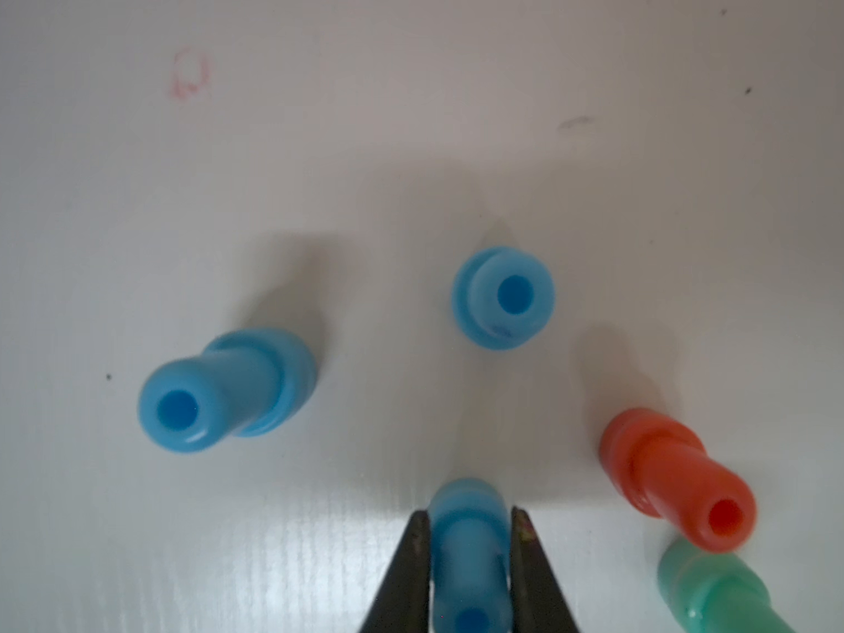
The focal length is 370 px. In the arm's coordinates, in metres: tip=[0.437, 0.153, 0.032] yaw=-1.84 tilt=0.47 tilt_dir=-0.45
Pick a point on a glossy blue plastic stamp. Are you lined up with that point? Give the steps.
Glossy blue plastic stamp: pixel (468, 575)
Spot straight below the gripper: (473, 536)
Gap right in the picture: about -0.003 m
Gap up in the picture: about -0.001 m
Picture right, in the arm's axes = (cos(yaw), sin(yaw)) = (cos(-1.84), sin(-1.84)) = (-0.266, -0.964)
Picture up, in the arm's axes = (-sin(yaw), cos(yaw)) = (0.964, -0.266)
Move = gap right * picture right + gap up * picture up = -0.003 * (-0.266, -0.964) + (-0.001) * (0.964, -0.266) = (0.000, 0.003) m
Goal = tip + move = (0.437, 0.153) + (0.000, 0.003) = (0.437, 0.156) m
Length of the move = sqrt(0.000^2 + 0.003^2) = 0.003 m
Lined up (within 0.02 m)? 0.003 < 0.02, so yes
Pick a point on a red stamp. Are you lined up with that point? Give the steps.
Red stamp: pixel (675, 476)
Spot straight below the gripper: (473, 536)
Gap right in the picture: about 0.051 m
Gap up in the picture: about 0.016 m
Picture right, in the arm's axes = (cos(yaw), sin(yaw)) = (cos(-1.84), sin(-1.84)) = (-0.266, -0.964)
Picture up, in the arm's axes = (-sin(yaw), cos(yaw)) = (0.964, -0.266)
Move = gap right * picture right + gap up * picture up = 0.051 * (-0.266, -0.964) + 0.016 * (0.964, -0.266) = (0.002, -0.053) m
Goal = tip + move = (0.437, 0.153) + (0.002, -0.053) = (0.439, 0.100) m
Length of the move = sqrt(0.002^2 + (-0.053)^2) = 0.053 m
Lined up (within 0.02 m)? 0.053 >= 0.02, so no
